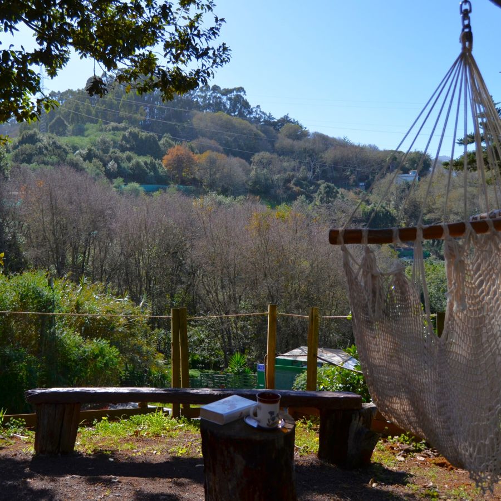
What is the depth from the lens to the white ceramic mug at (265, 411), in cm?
220.3
